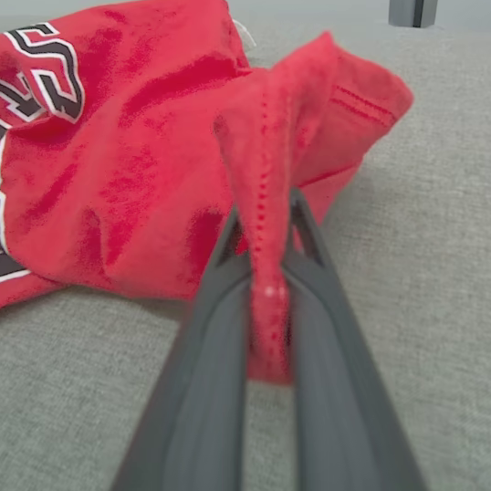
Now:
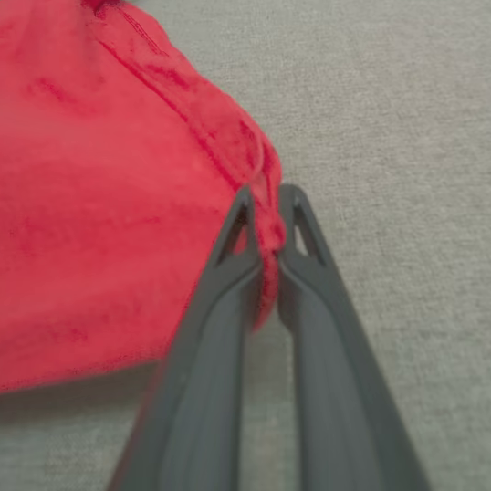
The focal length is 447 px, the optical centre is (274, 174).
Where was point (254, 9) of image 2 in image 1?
out of view
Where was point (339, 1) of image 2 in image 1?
out of view
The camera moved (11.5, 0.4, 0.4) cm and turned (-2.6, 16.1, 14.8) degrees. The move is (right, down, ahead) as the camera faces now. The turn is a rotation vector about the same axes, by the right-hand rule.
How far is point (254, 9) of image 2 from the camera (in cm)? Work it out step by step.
Match in image 1: out of view, so can't triangulate
Depth by eye ~ 28.9 cm
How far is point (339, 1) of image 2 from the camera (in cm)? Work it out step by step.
Match in image 1: out of view, so can't triangulate
Depth by eye ~ 29.0 cm
